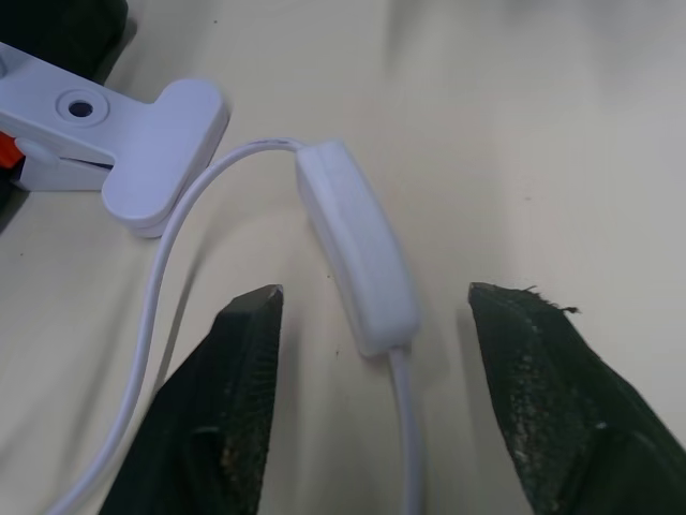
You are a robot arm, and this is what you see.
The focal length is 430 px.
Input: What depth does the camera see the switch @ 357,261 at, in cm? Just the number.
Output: 10.0
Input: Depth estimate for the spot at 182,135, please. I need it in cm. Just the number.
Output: 17.0
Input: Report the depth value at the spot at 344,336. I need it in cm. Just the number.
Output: 12.6
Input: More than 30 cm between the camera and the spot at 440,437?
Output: No
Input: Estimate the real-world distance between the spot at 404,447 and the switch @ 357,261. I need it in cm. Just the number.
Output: 5.0
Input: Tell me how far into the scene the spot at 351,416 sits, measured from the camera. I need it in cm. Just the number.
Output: 11.5
